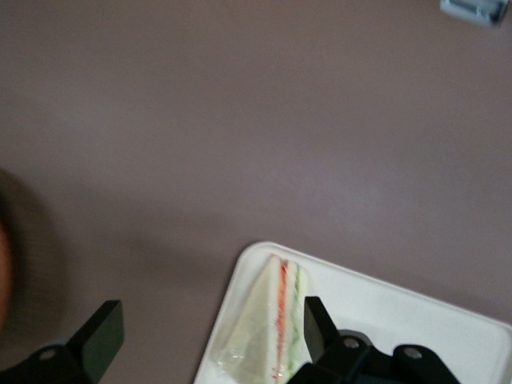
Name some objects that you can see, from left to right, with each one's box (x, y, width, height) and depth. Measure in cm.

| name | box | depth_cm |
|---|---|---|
| white tray | [194, 242, 318, 142] | 38.6 |
| wrapped sandwich | [218, 255, 89, 129] | 36.5 |

